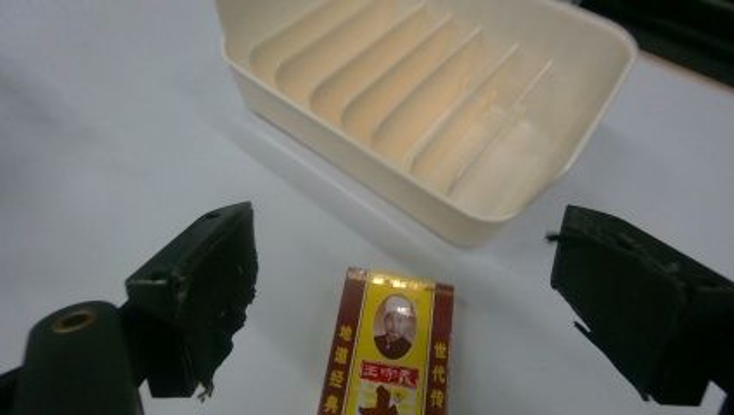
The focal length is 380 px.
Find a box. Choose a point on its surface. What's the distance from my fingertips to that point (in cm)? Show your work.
Where the fingertips would meet: pixel (396, 229), depth: about 11.2 cm
Box: pixel (386, 377), depth: about 17.8 cm
Ahead = object depth - fingertip depth = 17.8 - 11.2 = 6.6 cm
Right of the fingertips: about 0.1 cm
Down from the fingertips: about 7.5 cm
Straight-line distance = sqrt(ahead^2 + right^2 + down^2) = sqrt(6.6^2 + 0.1^2 + 7.5^2) = 10.0 cm
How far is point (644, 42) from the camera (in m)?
1.460
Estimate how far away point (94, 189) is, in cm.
25.2
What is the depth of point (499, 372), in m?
0.205
